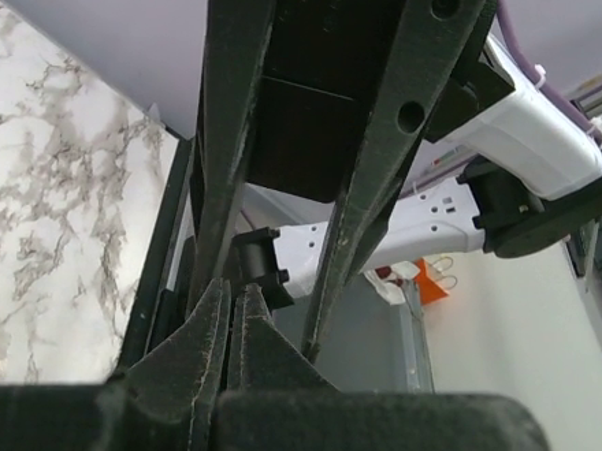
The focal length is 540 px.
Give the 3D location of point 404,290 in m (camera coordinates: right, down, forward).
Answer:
(0.194, 0.124, 1.037)

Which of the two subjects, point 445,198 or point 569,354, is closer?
point 445,198

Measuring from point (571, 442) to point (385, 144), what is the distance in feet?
7.630

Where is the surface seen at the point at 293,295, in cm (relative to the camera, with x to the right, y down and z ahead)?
(-0.8, 7.0, 53.1)

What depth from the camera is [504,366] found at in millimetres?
2354

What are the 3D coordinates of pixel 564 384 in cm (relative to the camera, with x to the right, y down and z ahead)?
(104.7, 63.7, 220.5)

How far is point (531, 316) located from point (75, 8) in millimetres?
2293

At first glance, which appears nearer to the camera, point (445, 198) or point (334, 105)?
point (334, 105)

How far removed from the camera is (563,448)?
2.087 meters

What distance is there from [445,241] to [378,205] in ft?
1.147

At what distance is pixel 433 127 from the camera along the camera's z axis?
0.970 feet

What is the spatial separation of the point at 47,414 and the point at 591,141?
0.463m

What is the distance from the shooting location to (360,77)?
172 mm

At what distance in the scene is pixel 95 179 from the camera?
0.596 m

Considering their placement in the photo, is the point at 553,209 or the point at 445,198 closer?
the point at 553,209

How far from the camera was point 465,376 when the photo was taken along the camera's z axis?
2407 mm

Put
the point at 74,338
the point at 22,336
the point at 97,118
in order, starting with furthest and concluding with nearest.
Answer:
the point at 97,118 > the point at 74,338 > the point at 22,336

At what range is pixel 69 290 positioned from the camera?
0.508 metres

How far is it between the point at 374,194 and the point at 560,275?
257.4 cm

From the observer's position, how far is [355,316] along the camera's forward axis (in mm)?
904

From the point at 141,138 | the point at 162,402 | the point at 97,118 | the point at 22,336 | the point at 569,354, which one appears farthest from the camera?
the point at 569,354

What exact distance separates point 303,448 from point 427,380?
1.021 meters

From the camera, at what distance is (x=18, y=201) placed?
505 millimetres
